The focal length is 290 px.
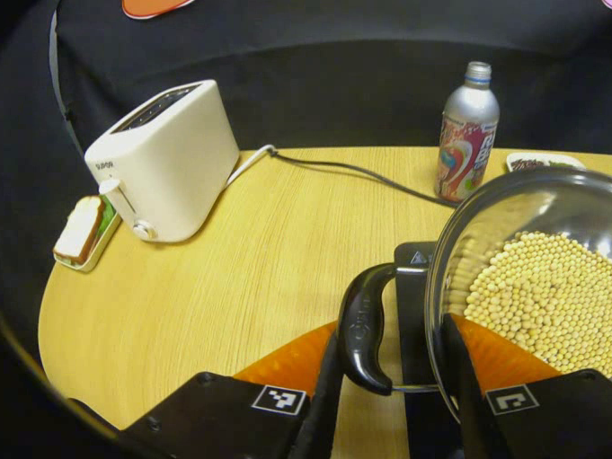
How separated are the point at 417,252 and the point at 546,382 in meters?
0.151

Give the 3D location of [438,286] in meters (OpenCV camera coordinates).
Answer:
(0.062, 0.033, 0.126)

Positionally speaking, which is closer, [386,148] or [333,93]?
[386,148]

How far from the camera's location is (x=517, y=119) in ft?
1.348

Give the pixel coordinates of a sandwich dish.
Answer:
[83,230]

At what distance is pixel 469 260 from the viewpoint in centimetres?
16.9

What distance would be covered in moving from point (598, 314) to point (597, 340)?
25 mm

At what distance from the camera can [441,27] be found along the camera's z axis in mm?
317

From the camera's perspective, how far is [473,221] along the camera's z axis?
0.155 meters

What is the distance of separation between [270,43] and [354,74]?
16.2cm

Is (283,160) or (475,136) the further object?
(283,160)

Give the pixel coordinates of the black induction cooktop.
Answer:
[413, 293]

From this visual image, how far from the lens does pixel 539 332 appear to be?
13.1 cm

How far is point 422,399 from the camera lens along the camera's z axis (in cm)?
14.3

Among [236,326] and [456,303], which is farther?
[236,326]

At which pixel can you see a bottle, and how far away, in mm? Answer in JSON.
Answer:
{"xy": [467, 136], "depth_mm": 227}

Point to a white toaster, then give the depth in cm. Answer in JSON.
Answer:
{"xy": [164, 158], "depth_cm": 27.6}

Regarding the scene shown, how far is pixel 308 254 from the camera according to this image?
29.3 centimetres

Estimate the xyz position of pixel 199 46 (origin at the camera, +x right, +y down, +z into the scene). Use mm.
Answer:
(-230, -347, 397)

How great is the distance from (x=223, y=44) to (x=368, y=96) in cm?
29.3

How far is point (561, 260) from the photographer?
0.158m
